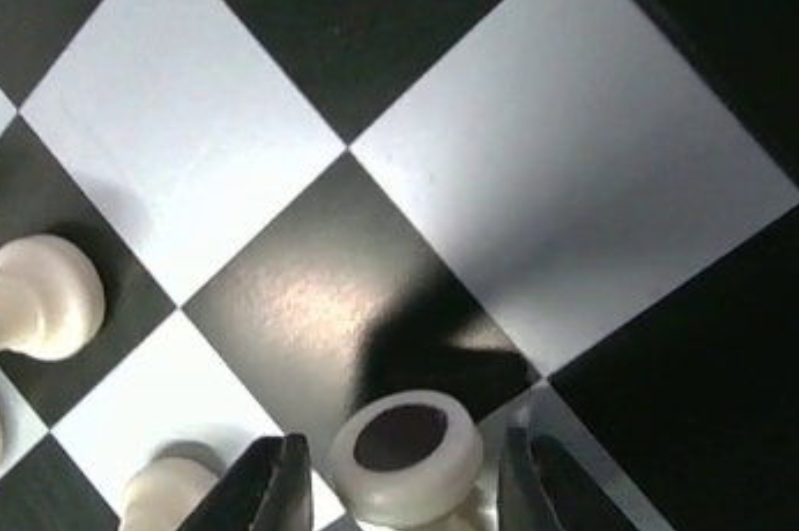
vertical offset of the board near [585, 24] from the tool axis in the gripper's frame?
0.048 metres up.
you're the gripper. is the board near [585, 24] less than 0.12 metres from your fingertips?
Yes.
